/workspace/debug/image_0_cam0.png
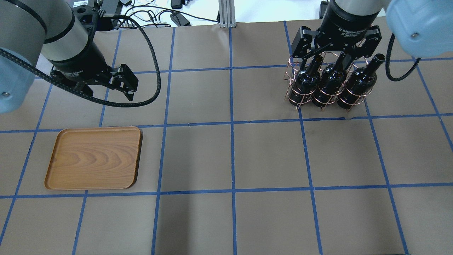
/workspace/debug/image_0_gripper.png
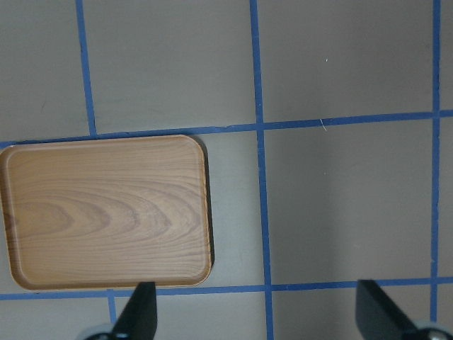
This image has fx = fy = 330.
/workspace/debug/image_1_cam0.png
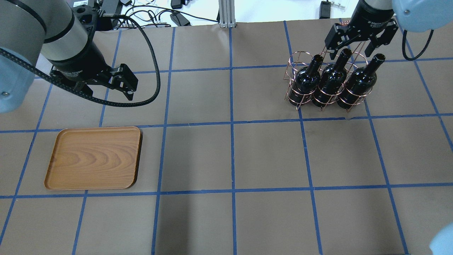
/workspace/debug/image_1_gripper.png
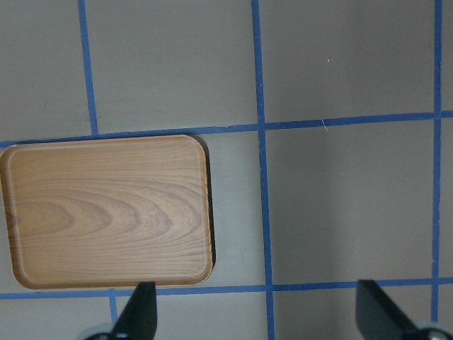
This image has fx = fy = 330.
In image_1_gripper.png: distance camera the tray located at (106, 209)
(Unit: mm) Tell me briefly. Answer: Roughly 495 millimetres.
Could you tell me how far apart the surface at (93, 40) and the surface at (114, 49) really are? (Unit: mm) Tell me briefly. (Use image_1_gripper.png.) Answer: Looks like 33 millimetres.
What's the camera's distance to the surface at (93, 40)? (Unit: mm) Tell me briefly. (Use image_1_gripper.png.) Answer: I'd estimate 468 millimetres.
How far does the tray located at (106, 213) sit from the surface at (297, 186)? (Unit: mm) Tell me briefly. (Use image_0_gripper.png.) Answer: 285 millimetres or so.
